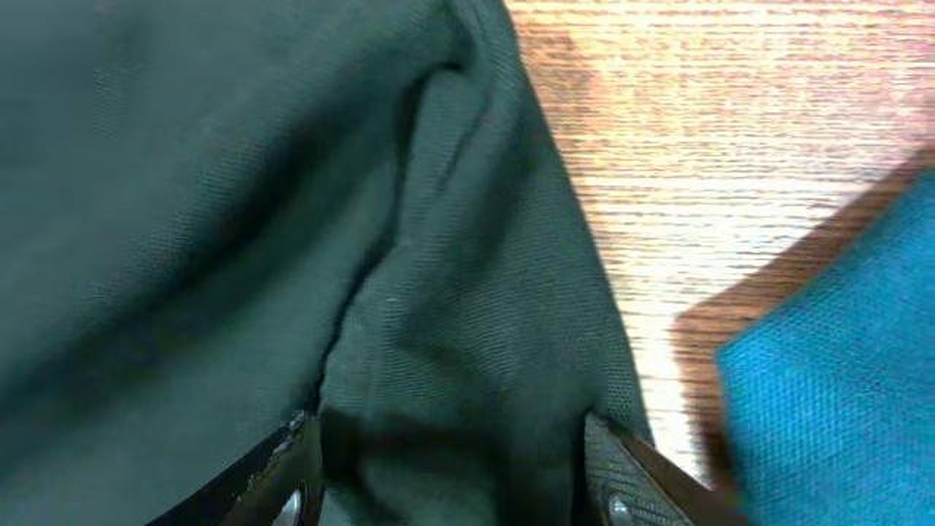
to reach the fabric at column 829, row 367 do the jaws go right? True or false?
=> True
